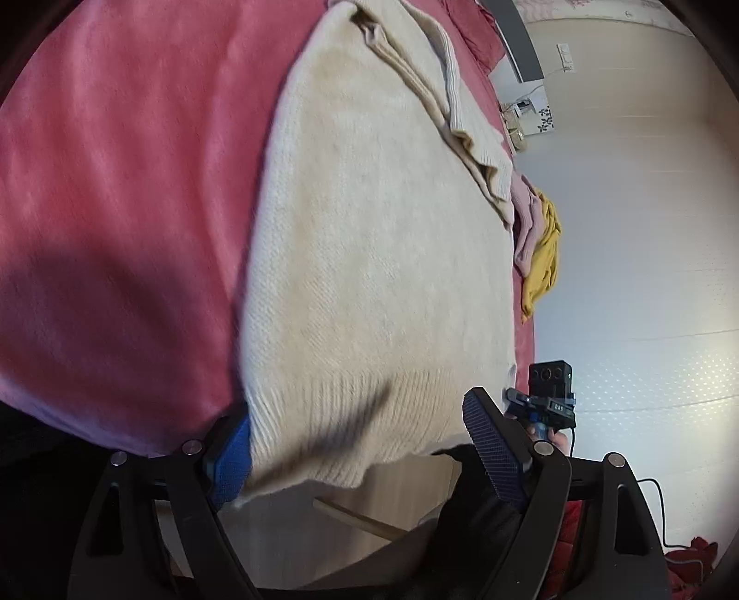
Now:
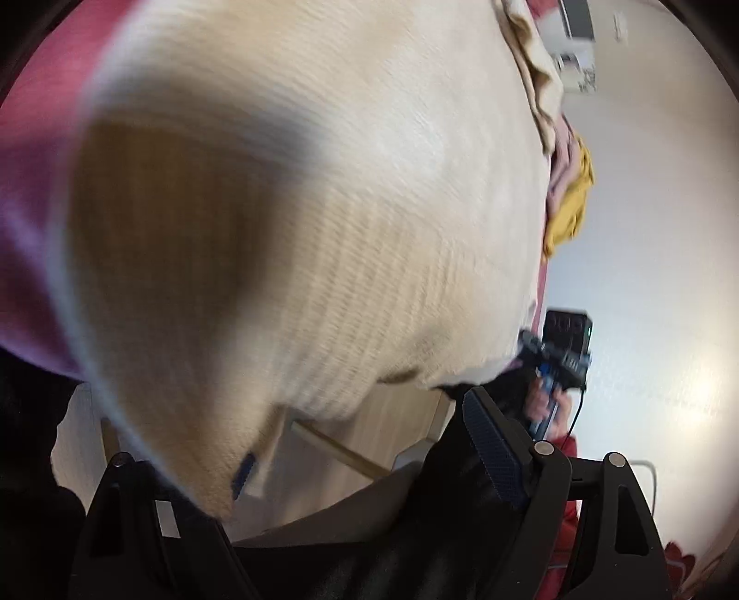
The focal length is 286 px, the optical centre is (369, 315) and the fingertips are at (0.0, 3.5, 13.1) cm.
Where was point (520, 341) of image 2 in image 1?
[506, 399]
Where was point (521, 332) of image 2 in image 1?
[505, 392]
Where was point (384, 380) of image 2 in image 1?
[384, 454]
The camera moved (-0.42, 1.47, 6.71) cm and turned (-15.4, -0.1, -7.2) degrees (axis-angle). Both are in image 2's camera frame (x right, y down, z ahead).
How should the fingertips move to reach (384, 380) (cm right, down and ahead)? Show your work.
Same point in image 1: (384, 454)
Lens distortion: too large to triangulate
Depth by eye ≈ 13.0 cm
Right of the camera = (x − centre x) × depth ÷ focal length = (384 − 369) × 13.0 ÷ 286 = 0.7 cm
Down from the camera = (y − centre y) × depth ÷ focal length = (380 − 315) × 13.0 ÷ 286 = 3.0 cm
Offset = (right, down, depth) − fingertips = (0.7, 3.0, 13.0) − (0.0, 3.5, 13.1) = (0.7, -0.5, -0.1) cm
Would the fingertips close on that exact spot? yes
